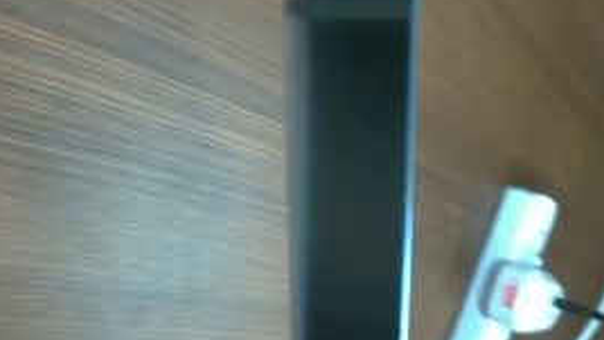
Question: Please report the distance between the lens and point [553, 79].
1. 579 mm
2. 289 mm
Answer: 1.

Question: Give me the direct distance from point [553, 79] to point [161, 46].
1. 177 mm
2. 86 mm
3. 363 mm
Answer: 3.

Question: From the camera, how far is point [267, 307]?
1. 1368 mm
2. 748 mm
3. 409 mm
Answer: 3.

Question: Looking at this photo, what's the depth of point [116, 284]?
1. 206 mm
2. 335 mm
Answer: 2.

